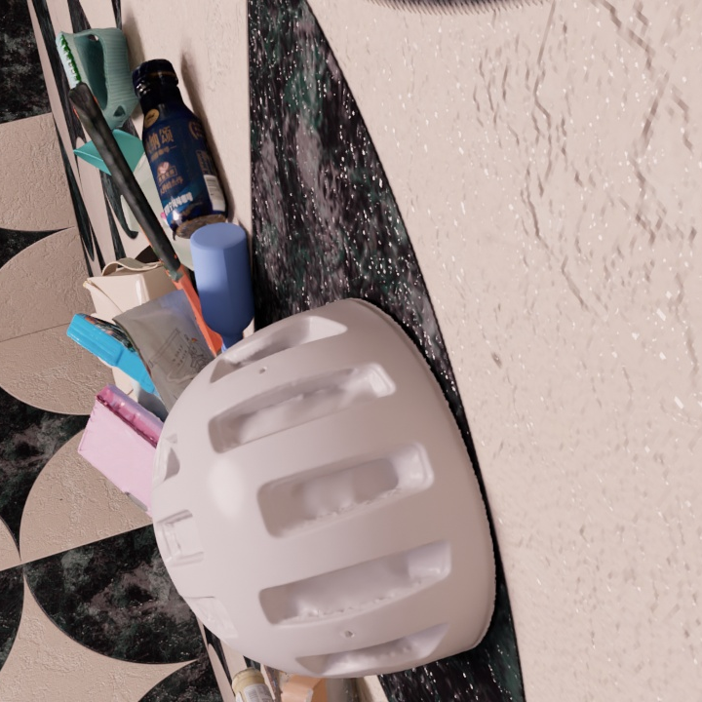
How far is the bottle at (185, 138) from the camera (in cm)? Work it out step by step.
Edges: (151, 59), (200, 227)
True span ≈ 15.6 cm
Apparent span = √((200 - 151)² + (227 - 59)²) = 175 px
Focal length ≈ 890 px
Distance = focal length × true span / apparent span = 890 × 15.6 / 175 = 79.3 cm
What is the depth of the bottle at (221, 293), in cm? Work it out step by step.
Edges: (215, 222), (231, 346)
True span ≈ 10.9 cm
Apparent span = √((231 - 215)² + (346 - 222)²) = 125 px
Distance = focal length × true span / apparent span = 890 × 10.9 / 125 = 77.6 cm
